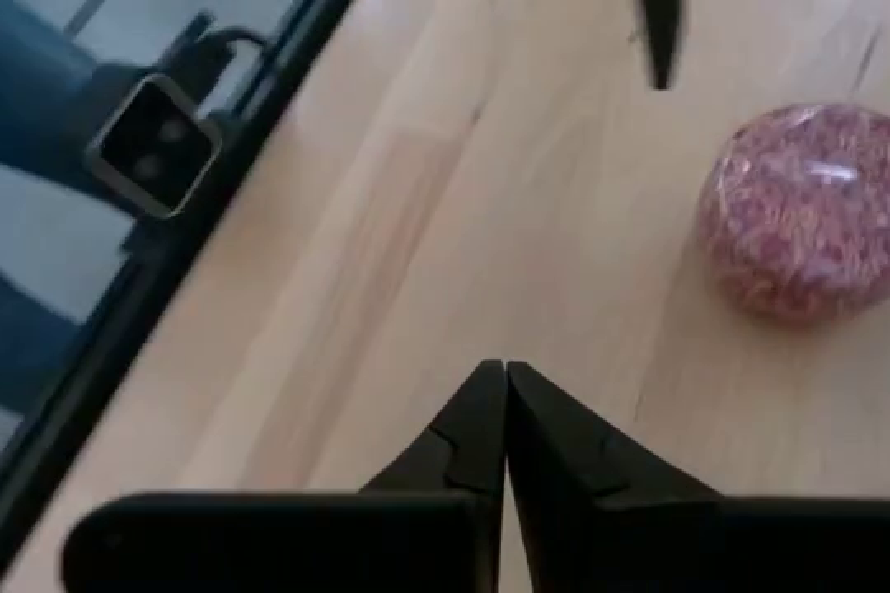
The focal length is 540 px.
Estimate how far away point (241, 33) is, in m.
0.25
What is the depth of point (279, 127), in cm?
25.0
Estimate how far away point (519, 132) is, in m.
0.22
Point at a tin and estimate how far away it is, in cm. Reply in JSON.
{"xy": [834, 206], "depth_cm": 15.0}
